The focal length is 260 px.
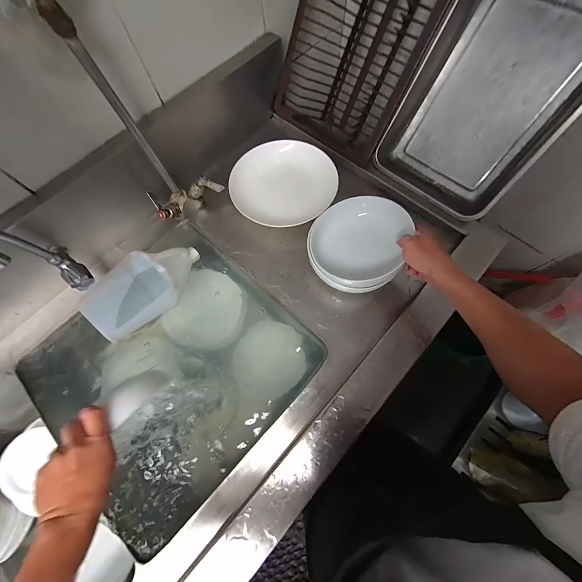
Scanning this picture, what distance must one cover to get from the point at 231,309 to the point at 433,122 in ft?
2.164

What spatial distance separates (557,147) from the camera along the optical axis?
0.706 metres

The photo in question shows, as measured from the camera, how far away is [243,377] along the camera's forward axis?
70.9 cm

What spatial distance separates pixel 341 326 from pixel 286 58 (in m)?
0.658

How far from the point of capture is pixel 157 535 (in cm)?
45.4

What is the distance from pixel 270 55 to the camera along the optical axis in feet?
2.057

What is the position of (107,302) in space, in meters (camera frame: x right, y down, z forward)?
(-0.418, 0.026, 0.604)

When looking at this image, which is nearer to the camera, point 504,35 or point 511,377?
point 511,377

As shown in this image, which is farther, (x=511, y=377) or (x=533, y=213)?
(x=533, y=213)

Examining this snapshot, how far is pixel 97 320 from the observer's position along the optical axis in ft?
1.910

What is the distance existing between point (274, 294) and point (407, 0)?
0.668m

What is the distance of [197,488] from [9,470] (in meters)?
0.491

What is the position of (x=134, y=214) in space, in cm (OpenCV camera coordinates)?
(-37.7, -18.5, 63.9)

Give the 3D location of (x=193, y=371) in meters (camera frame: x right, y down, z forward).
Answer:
(-0.244, 0.203, 0.665)

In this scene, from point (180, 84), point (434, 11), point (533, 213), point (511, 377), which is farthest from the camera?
point (533, 213)

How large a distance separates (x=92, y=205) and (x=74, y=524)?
55.6cm

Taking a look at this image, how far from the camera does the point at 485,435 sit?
1.088 metres

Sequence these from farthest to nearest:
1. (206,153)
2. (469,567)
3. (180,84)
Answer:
(206,153) > (180,84) > (469,567)

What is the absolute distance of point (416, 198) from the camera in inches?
24.37

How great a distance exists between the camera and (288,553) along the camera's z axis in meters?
1.081

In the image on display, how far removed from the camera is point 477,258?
1.957 ft

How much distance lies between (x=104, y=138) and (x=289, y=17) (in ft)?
1.593

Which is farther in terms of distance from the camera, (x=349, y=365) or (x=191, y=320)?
(x=191, y=320)
